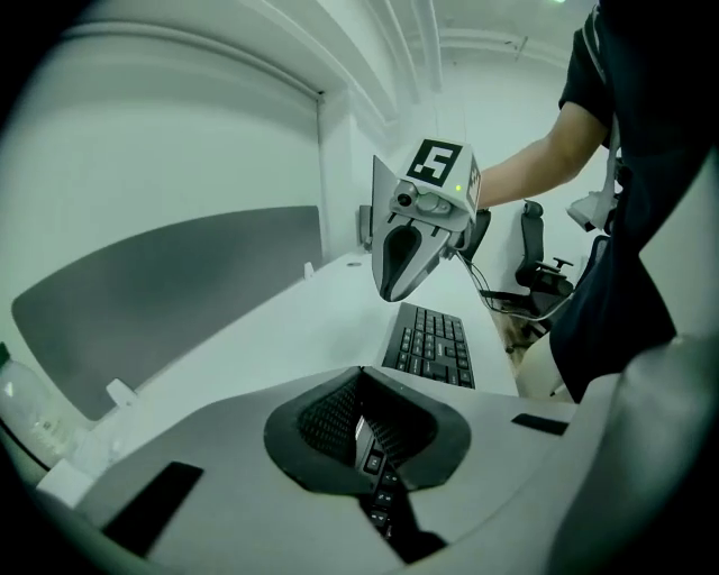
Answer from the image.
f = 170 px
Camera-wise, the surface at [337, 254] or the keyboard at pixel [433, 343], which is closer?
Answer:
The keyboard at pixel [433, 343]
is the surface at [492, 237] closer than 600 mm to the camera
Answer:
No
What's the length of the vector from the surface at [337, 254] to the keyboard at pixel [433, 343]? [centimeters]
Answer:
Around 103.5 cm
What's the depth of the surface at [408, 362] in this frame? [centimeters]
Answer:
Around 24.4 cm
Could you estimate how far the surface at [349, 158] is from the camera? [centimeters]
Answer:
Around 92.9 cm
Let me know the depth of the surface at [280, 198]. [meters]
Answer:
Around 0.777 m
